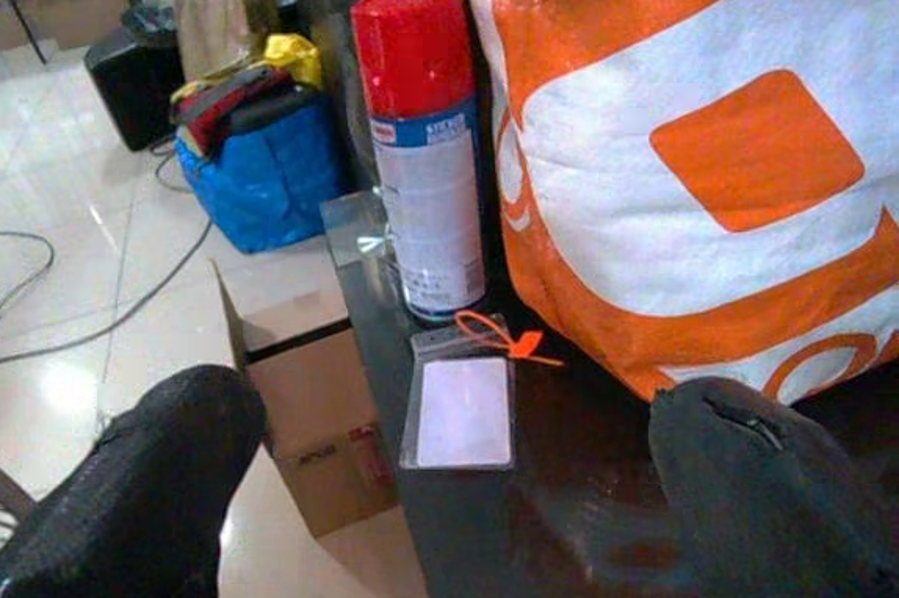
If this photo were flipped left-to-right, on which side would the bag at [699, 132] appear, left or right?
a) right
b) left
b)
Sorting detections by x descending, would the bag at [699, 132] come after or before an object sitting exactly at the image centre?
a) after
b) before
b)
